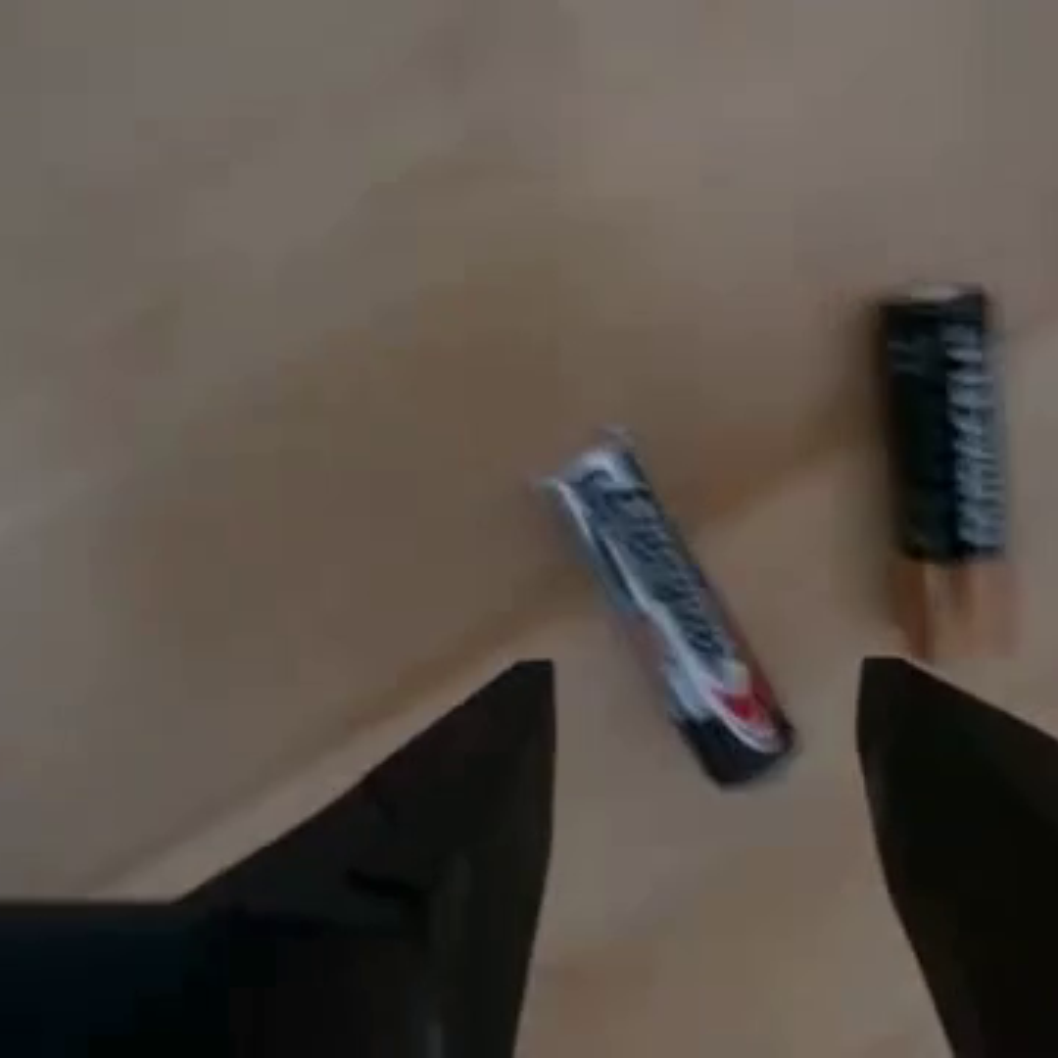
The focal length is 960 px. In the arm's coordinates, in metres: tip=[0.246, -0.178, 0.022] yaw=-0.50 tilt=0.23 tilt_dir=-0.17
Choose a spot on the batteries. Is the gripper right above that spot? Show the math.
Batteries: pixel (674, 612)
Where the gripper would land: (664, 653)
Offset right in the picture ≈ 0.001 m
Offset up in the picture ≈ 0.005 m
Picture right, in the arm's axes = (cos(yaw), sin(yaw)) = (cos(-0.50), sin(-0.50)) = (0.878, -0.479)
Picture up, in the arm's axes = (-sin(yaw), cos(yaw)) = (0.479, 0.878)
Move = offset right × picture right + offset up × picture up = 0.001 × (0.878, -0.479) + 0.005 × (0.479, 0.878) = (0.003, 0.004) m
Goal = tip + move = (0.246, -0.178) + (0.003, 0.004) = (0.249, -0.174) m
Distance to move = √(0.003² + 0.004²) = 0.005 m
Lined up (within 0.02 m)? 0.005 < 0.02, so yes
